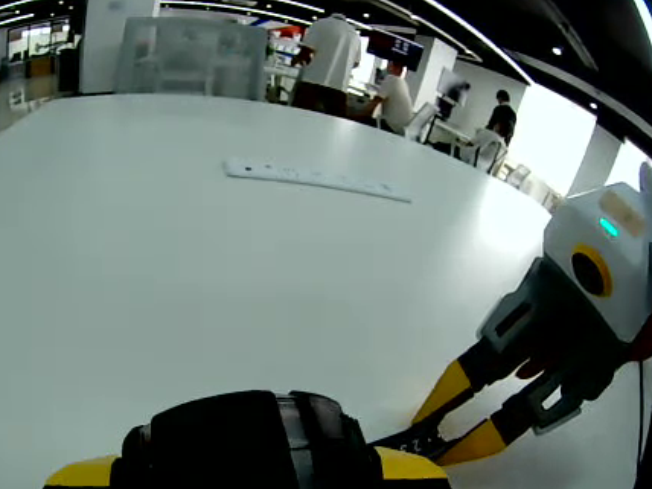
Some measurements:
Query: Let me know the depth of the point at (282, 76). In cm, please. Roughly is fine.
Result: 356 cm
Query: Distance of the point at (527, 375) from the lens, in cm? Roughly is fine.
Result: 20 cm
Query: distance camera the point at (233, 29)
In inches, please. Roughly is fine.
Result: 35 in
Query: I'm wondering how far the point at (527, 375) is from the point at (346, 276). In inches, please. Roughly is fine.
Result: 7 in
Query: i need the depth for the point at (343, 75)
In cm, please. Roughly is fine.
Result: 330 cm
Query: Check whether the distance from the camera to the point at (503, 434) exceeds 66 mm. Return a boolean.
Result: true
